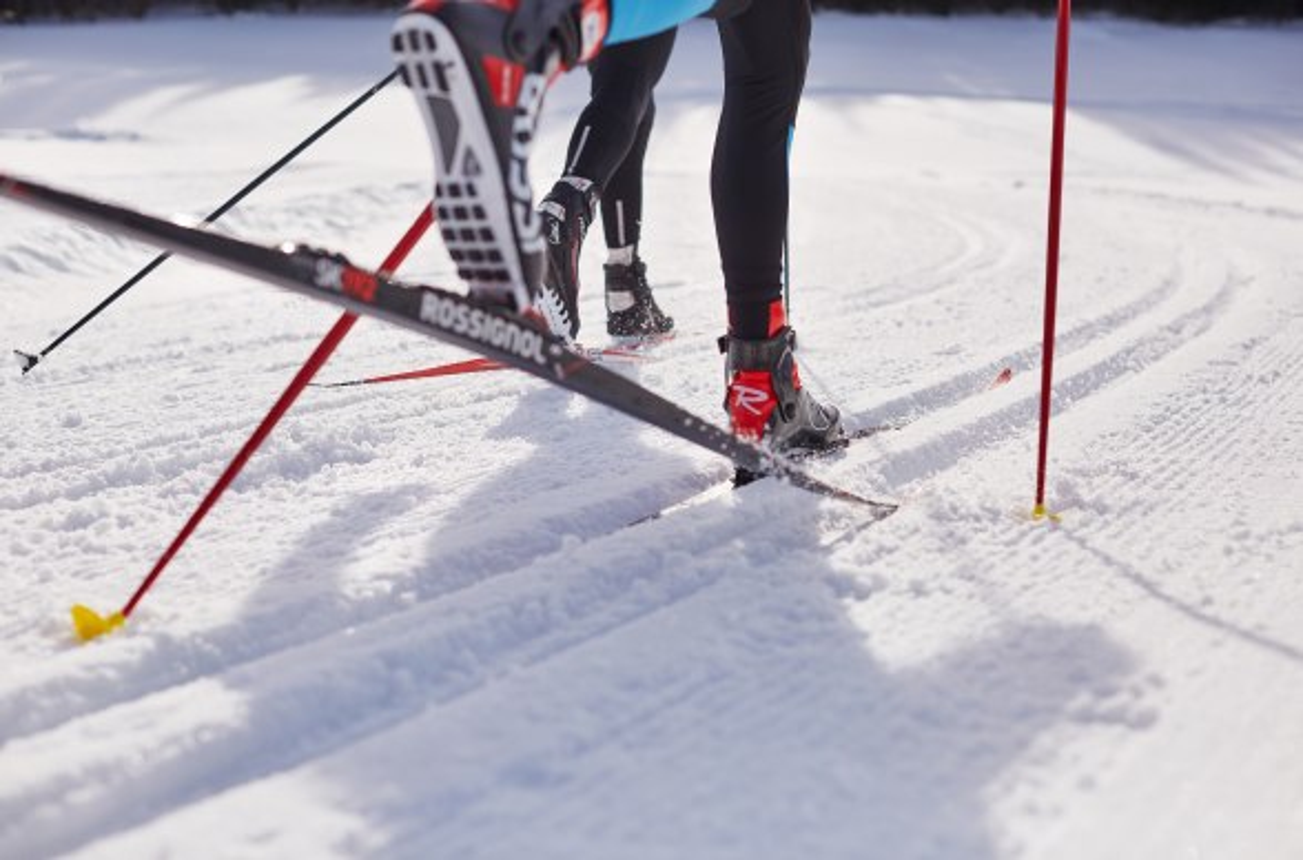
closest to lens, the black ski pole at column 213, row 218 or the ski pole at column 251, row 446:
The ski pole.
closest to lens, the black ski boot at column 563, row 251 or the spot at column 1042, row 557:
The spot at column 1042, row 557.
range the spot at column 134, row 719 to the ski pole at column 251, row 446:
0.4 m.
